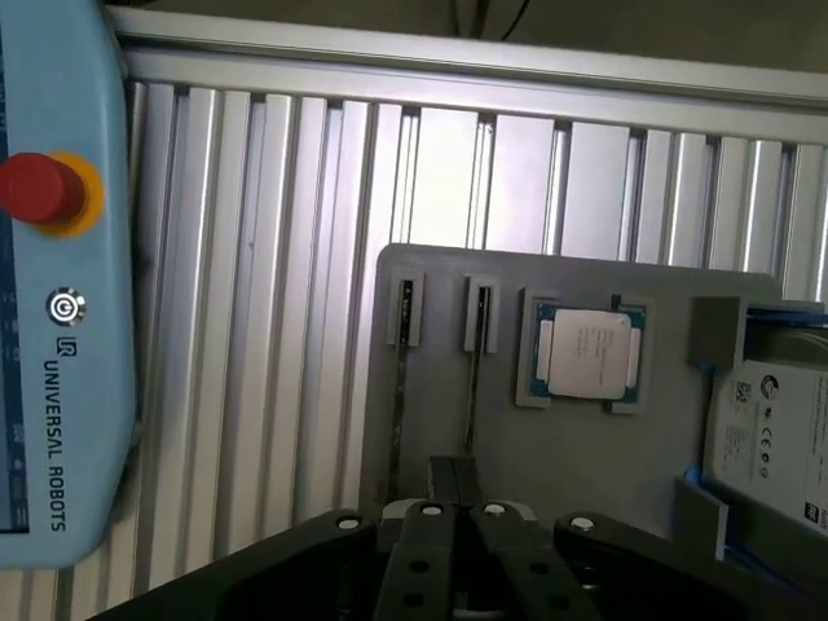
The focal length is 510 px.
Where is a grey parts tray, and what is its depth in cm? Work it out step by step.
Location: (427, 387)
Endpoints: (369, 378), (705, 403)
Apparent span = √((705 - 369)² + (403 - 378)²) = 337 px
True span ≈ 17.2 cm
Distance from the camera = focal length · true span / apparent span = 510 · 17.2 / 337 = 26.0 cm
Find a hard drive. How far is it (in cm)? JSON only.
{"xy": [775, 440], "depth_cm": 20.7}
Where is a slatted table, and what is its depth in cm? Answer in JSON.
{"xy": [283, 338], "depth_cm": 26.8}
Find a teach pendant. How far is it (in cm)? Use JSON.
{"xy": [65, 324], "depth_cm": 22.7}
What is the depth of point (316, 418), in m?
0.269
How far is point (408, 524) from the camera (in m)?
0.102
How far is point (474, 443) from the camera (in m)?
0.259
